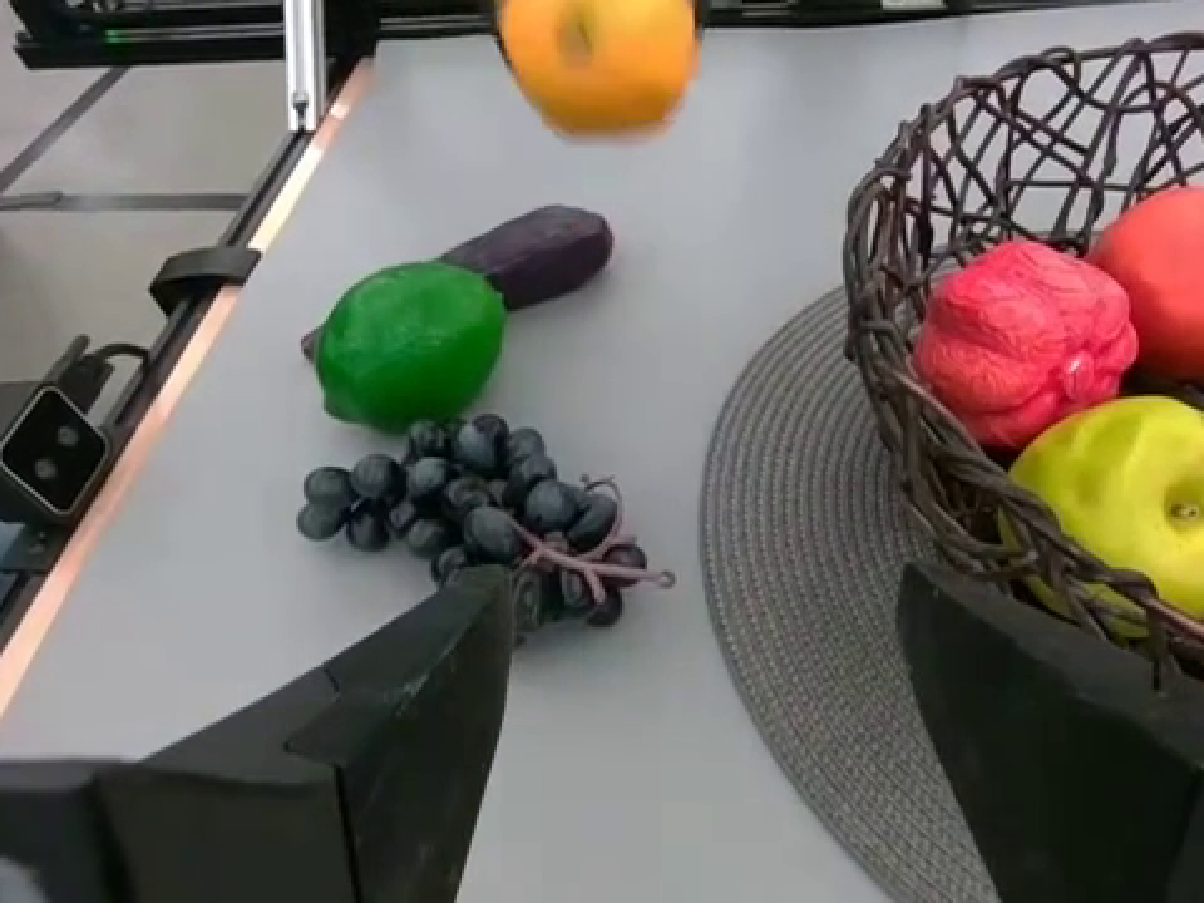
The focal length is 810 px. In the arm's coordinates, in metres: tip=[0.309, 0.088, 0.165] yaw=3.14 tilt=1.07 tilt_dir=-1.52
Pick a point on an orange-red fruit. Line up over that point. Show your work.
Orange-red fruit: pixel (1197, 277)
Where the gripper would land: (716, 894)
Gap right in the picture ~ 0.197 m
Gap up in the picture ~ 0.191 m
Picture right, in the arm's axes = (cos(yaw), sin(yaw)) = (cos(3.14), sin(3.14)) = (-1.000, 0.002)
Picture up, in the arm's axes = (-sin(yaw), cos(yaw)) = (-0.002, -1.000)
Move = gap right * picture right + gap up * picture up = 0.197 * (-1.000, 0.002) + 0.191 * (-0.002, -1.000) = (-0.197, -0.191) m
Target = tip + move = (0.309, 0.088) + (-0.197, -0.191) = (0.112, -0.103) m
Length of the move = sqrt((-0.197)**2 + (-0.191)**2) = 0.274 m
Lined up before moving (within 0.02 m)? 0.274 >= 0.02, so no
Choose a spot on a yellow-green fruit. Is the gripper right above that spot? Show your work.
Yellow-green fruit: pixel (1147, 502)
Where the gripper would land: (716, 894)
Gap right in the picture ~ 0.130 m
Gap up in the picture ~ 0.081 m
Picture right, in the arm's axes = (cos(yaw), sin(yaw)) = (cos(3.14), sin(3.14)) = (-1.000, 0.002)
Picture up, in the arm's axes = (-sin(yaw), cos(yaw)) = (-0.002, -1.000)
Move = gap right * picture right + gap up * picture up = 0.130 * (-1.000, 0.002) + 0.081 * (-0.002, -1.000) = (-0.130, -0.081) m
Target = tip + move = (0.309, 0.088) + (-0.130, -0.081) = (0.179, 0.007) m
Length of the move = sqrt((-0.130)**2 + (-0.081)**2) = 0.153 m
Lined up (within 0.02 m)? 0.153 >= 0.02, so no
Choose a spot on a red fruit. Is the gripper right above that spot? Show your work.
Red fruit: pixel (1034, 339)
Where the gripper would land: (716, 894)
Gap right in the picture ~ 0.120 m
Gap up in the picture ~ 0.151 m
Picture right, in the arm's axes = (cos(yaw), sin(yaw)) = (cos(3.14), sin(3.14)) = (-1.000, 0.002)
Picture up, in the arm's axes = (-sin(yaw), cos(yaw)) = (-0.002, -1.000)
Move = gap right * picture right + gap up * picture up = 0.120 * (-1.000, 0.002) + 0.151 * (-0.002, -1.000) = (-0.120, -0.151) m
Target = tip + move = (0.309, 0.088) + (-0.120, -0.151) = (0.189, -0.063) m
Length of the move = sqrt((-0.120)**2 + (-0.151)**2) = 0.193 m
Lined up (within 0.02 m)? 0.193 >= 0.02, so no
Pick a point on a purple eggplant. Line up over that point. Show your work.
Purple eggplant: pixel (535, 247)
Where the gripper would land: (716, 894)
Gap right in the picture ~ -0.066 m
Gap up in the picture ~ 0.277 m
Picture right, in the arm's axes = (cos(yaw), sin(yaw)) = (cos(3.14), sin(3.14)) = (-1.000, 0.002)
Picture up, in the arm's axes = (-sin(yaw), cos(yaw)) = (-0.002, -1.000)
Move = gap right * picture right + gap up * picture up = -0.066 * (-1.000, 0.002) + 0.277 * (-0.002, -1.000) = (0.065, -0.277) m
Target = tip + move = (0.309, 0.088) + (0.065, -0.277) = (0.374, -0.189) m
Length of the move = sqrt(0.065**2 + (-0.277)**2) = 0.285 m
Lined up before moving (within 0.02 m)? 0.285 >= 0.02, so no
